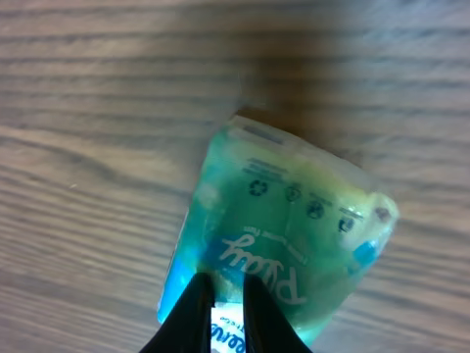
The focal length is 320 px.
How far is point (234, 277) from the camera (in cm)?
8.8
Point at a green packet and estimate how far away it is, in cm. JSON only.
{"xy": [281, 235], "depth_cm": 8.7}
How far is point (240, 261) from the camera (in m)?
0.088
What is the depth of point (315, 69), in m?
0.095
